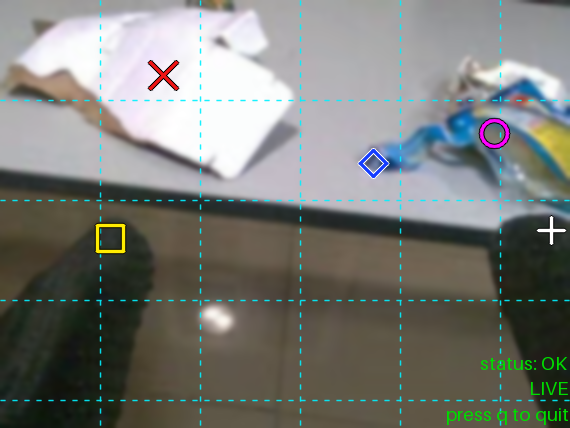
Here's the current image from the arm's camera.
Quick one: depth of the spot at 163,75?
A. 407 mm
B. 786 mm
A
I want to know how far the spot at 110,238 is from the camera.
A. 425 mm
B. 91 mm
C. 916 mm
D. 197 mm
B
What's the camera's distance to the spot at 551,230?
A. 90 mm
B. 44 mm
A
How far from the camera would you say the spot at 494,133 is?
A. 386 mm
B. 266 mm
A
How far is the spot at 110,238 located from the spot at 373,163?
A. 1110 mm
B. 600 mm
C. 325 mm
C
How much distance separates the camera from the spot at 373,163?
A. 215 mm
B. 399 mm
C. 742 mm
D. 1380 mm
B
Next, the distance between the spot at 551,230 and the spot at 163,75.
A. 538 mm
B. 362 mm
B
